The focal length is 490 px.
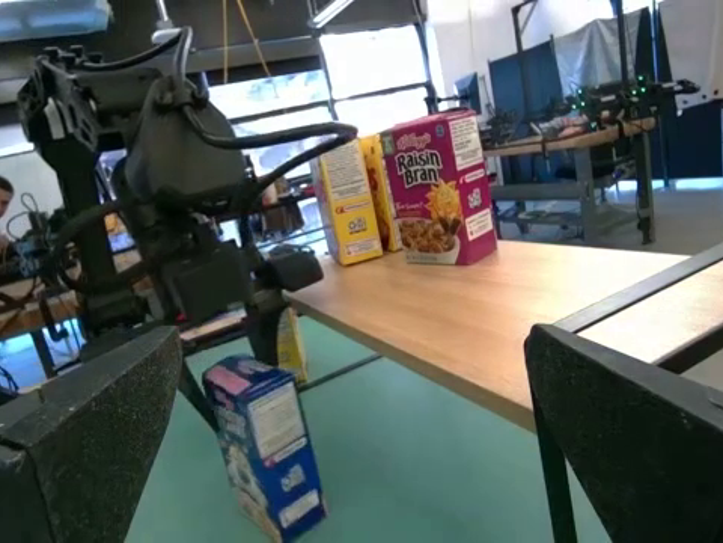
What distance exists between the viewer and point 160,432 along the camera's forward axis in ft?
0.30

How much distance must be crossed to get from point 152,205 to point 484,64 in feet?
17.38

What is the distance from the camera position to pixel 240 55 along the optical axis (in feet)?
15.57

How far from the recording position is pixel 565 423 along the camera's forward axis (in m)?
0.10

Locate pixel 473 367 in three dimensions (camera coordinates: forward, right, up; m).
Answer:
(0.250, 0.055, -0.048)

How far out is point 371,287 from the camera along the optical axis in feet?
1.39

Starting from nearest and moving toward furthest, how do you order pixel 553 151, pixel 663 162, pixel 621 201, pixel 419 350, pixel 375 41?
1. pixel 419 350
2. pixel 553 151
3. pixel 621 201
4. pixel 375 41
5. pixel 663 162

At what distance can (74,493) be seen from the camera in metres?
0.07

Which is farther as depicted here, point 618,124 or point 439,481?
point 618,124

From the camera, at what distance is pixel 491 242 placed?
43.4 cm

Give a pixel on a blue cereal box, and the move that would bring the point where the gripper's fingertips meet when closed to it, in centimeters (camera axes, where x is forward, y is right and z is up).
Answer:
(267, 444), offset (23.5, -6.9, -10.4)

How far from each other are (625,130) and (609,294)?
365.7cm

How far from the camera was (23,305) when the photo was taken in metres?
1.47

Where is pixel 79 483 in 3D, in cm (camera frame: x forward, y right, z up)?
(6.6, -4.0, -3.0)

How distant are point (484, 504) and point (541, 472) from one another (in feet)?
0.18

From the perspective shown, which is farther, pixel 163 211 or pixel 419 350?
pixel 163 211

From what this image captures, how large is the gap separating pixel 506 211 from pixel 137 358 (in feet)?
14.20

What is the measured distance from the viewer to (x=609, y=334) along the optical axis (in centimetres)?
25.9
